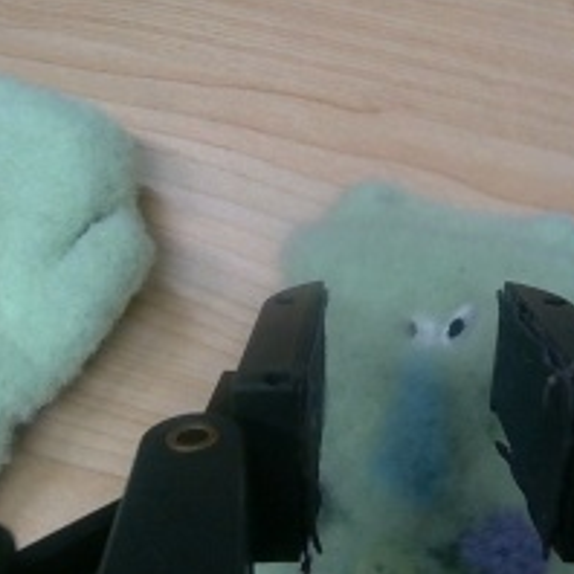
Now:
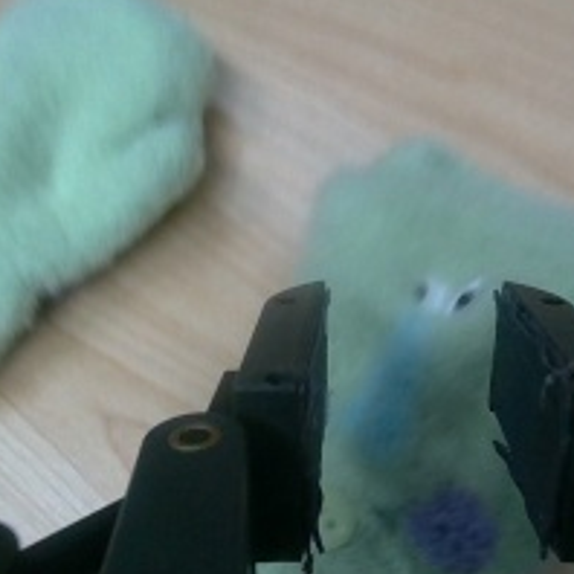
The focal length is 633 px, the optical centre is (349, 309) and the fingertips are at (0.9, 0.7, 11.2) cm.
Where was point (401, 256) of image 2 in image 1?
[386, 298]
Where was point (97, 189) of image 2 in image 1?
[49, 301]
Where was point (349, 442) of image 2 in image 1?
[390, 489]
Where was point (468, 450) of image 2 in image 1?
[499, 473]
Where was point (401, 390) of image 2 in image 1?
[427, 431]
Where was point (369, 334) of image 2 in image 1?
[376, 383]
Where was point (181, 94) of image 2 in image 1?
[112, 182]
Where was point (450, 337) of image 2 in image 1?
[456, 368]
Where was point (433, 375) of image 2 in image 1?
[451, 410]
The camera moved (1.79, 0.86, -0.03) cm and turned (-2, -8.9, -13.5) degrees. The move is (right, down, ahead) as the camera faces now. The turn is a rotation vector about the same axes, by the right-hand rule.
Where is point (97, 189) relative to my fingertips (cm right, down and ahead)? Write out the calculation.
Same point in image 1: (49, 301)
Lens distortion: small
With the camera's turn undone = (49, 301) rotated by (2, 8.9, 13.5) degrees = (172, 225)
Parallax in x = 172 - 97 = 75 px
Pixels from centre = 172 - 349 = -177 px
Depth = (focal length * move right - pixels from centre * move ahead) / parallax = (633 * 1.79 - (-177) * (-0.03)) / 75 = (1133.07 - 5.31) / 75 = 1127.76 / 75 = 15.0 cm
Right of the camera = (x - centre x) * depth / focal length = (97 - 349) * 15.0 / 633 = -6.0 cm
Down from the camera = (y - centre y) * depth / focal length = (189 - 309) * 15.0 / 633 = -2.8 cm
Offset = (right, down, depth) - fingertips = (-6.0, -2.8, 15.0) - (0.9, 0.7, 11.2) = (-6.9, -3.5, 3.8) cm
If I closed now, would that point be between the fingertips? no
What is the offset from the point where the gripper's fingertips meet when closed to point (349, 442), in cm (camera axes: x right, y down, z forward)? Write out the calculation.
Same point in image 1: (390, 489)
Lens distortion: small
With the camera's turn undone = (390, 489) rotated by (2, 8.9, 13.5) degrees = (447, 485)
Parallax in x = 447 - 349 = 98 px
Pixels from centre = 447 - 349 = 98 px
Depth = (focal length * move right - pixels from centre * move ahead) / parallax = (633 * 1.79 - 98 * (-0.03)) / 98 = (1133.07 - (-2.94)) / 98 = 1136.01 / 98 = 11.6 cm
Right of the camera = (x - centre x) * depth / focal length = (349 - 349) * 11.6 / 633 = 0.0 cm
Down from the camera = (y - centre y) * depth / focal length = (442 - 309) * 11.6 / 633 = 2.4 cm
Offset = (right, down, depth) - fingertips = (0.0, 2.4, 11.6) - (0.9, 0.7, 11.2) = (-0.9, 1.7, 0.4) cm
If I closed now, would that point be between the fingertips? maybe
